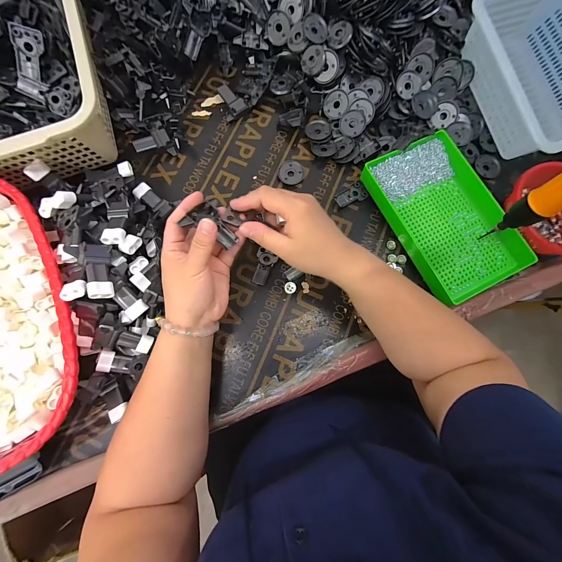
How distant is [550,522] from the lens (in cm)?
15.9

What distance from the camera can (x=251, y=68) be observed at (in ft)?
1.649

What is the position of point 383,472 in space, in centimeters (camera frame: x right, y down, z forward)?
(8.8, 16.5, 23.5)

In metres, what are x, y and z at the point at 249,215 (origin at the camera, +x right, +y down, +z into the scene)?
(-0.037, -0.075, 0.319)

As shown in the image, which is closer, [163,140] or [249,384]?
[249,384]

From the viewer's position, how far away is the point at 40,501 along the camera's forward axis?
0.326 meters

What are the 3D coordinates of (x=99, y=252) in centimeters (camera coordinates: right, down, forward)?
(-21.5, -3.3, 32.1)

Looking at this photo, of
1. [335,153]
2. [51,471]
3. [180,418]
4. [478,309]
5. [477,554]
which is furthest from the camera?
[335,153]

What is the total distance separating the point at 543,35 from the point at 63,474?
982mm

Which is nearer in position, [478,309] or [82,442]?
[82,442]

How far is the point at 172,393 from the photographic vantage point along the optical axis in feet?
0.970

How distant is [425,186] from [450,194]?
42 millimetres

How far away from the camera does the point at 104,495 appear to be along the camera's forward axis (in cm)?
28.5

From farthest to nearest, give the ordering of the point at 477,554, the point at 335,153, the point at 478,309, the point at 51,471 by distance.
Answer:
1. the point at 335,153
2. the point at 478,309
3. the point at 51,471
4. the point at 477,554

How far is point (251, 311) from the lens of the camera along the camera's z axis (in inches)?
15.96

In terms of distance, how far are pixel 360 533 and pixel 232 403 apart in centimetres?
21.7

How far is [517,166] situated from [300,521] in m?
0.606

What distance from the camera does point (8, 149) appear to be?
32.1 cm

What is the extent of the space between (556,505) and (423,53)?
566 millimetres

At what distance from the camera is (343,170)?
1.538 ft

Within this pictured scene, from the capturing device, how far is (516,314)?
103.6 centimetres

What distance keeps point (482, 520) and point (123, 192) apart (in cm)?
49.8
